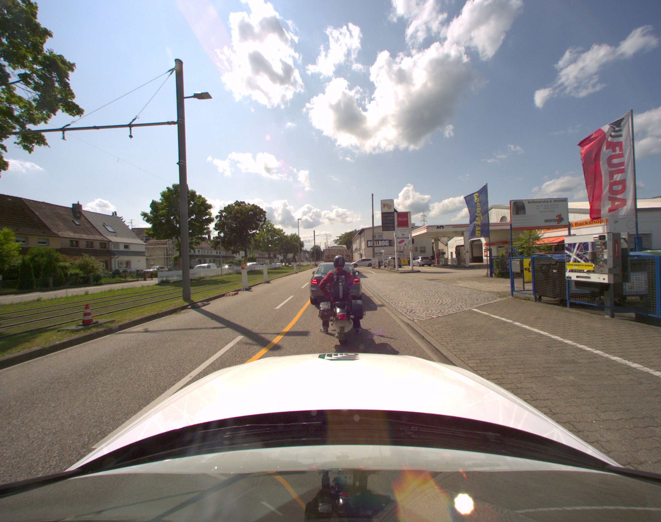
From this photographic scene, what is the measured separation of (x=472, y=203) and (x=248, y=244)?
129ft

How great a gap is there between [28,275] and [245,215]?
947 inches

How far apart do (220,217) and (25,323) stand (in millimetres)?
36155

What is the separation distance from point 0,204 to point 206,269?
76.1ft

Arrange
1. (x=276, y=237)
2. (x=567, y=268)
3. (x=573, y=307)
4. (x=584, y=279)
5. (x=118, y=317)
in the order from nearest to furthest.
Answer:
(x=584, y=279)
(x=567, y=268)
(x=573, y=307)
(x=118, y=317)
(x=276, y=237)

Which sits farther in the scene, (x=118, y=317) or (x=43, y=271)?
(x=43, y=271)

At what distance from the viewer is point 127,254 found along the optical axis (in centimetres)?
3883

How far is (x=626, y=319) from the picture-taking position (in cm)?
523

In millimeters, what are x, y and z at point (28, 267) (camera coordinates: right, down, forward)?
(-23492, 629, 18961)

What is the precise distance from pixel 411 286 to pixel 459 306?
17.8ft

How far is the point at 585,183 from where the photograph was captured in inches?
346

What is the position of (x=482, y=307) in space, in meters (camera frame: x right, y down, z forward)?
(4.14, 1.32, 6.93)

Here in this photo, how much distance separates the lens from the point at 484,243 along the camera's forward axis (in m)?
37.5

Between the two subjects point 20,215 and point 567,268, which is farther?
point 20,215

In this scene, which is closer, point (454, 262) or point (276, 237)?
point (454, 262)

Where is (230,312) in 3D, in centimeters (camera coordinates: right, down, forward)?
(-325, 164, 770)

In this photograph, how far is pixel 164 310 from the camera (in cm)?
814

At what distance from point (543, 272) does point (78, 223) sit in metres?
50.2

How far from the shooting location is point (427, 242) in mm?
59393

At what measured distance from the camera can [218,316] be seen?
24.2ft

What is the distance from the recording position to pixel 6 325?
736 centimetres

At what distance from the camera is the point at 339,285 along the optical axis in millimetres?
4690

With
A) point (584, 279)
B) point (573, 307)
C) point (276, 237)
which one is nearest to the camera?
point (584, 279)
